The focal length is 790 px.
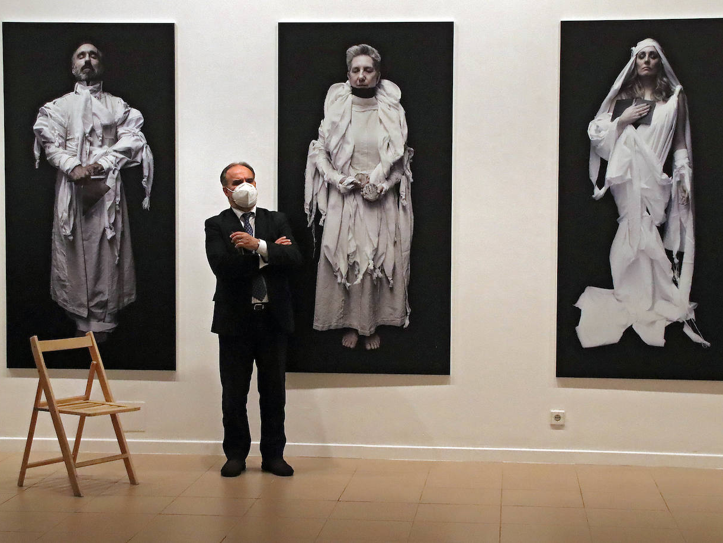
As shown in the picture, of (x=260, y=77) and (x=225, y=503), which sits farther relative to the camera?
(x=260, y=77)

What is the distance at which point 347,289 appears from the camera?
4.61 meters

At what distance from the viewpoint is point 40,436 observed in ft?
15.9

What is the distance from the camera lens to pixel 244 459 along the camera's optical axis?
441 cm

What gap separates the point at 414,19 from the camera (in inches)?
179

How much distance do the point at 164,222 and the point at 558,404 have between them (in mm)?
2544

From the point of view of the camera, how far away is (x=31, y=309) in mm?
4800

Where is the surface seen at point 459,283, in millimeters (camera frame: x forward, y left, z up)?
(4573, -572, -67)

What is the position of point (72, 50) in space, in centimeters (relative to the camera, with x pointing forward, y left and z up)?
(473, 172, 131)

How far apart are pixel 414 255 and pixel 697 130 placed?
5.66 ft

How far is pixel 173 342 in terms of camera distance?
4731 millimetres

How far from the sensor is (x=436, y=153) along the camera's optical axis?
4548 millimetres

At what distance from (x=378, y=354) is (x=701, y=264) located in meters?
1.90

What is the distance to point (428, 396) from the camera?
15.1 ft

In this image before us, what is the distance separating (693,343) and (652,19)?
1837mm

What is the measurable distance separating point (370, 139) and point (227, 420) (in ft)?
5.88

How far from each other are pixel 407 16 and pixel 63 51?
2.05 meters

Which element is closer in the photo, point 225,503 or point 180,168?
point 225,503

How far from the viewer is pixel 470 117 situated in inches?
178

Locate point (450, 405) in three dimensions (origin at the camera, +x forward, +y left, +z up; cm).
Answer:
(460, -52, -78)

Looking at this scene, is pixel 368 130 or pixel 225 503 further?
pixel 368 130
